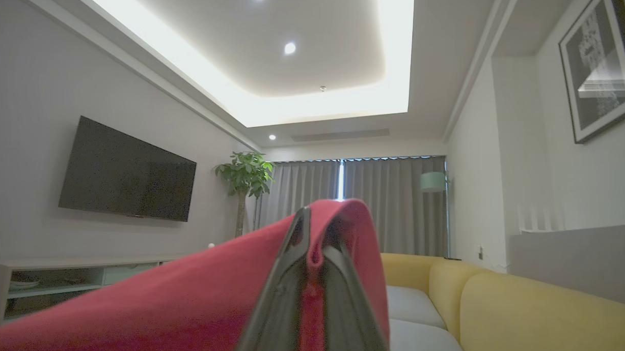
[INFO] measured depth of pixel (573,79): 1.26 meters
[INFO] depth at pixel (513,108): 1.69 meters
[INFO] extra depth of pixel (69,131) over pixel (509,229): 0.39 meters
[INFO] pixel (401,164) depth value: 3.75 meters
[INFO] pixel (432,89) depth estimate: 2.60 meters
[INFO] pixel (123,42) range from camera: 2.23 meters
